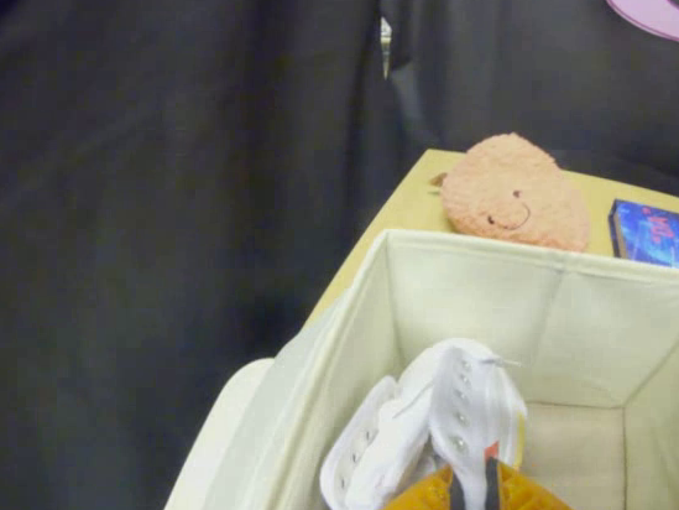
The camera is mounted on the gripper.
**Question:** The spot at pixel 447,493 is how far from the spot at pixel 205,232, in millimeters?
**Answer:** 517 mm

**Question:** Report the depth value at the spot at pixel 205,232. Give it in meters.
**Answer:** 0.554 m

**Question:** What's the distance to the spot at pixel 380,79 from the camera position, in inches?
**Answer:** 26.3 in

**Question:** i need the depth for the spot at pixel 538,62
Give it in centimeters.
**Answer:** 56.6 cm

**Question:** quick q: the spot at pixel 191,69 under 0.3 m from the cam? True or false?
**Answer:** false

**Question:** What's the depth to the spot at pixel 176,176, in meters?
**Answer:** 0.493 m

